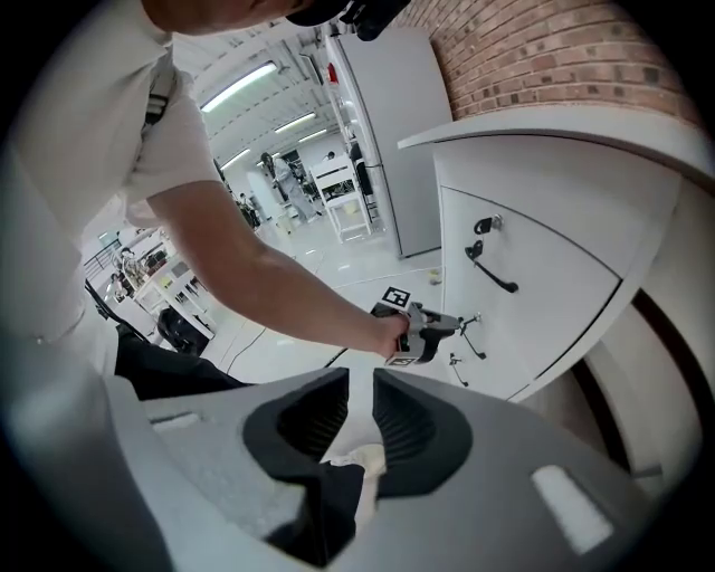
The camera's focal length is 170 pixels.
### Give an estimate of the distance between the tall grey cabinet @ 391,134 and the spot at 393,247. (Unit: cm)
Around 73.5 cm, point to point.

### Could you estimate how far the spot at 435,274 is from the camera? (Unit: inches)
The depth is 40.8 in.

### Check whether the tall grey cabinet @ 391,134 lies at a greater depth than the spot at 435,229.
nope

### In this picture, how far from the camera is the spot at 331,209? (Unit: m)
It's roughly 1.560 m from the lens.

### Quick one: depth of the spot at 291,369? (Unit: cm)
The spot at 291,369 sits about 84.6 cm away.

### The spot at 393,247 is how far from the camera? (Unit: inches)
Close to 48.2 in.

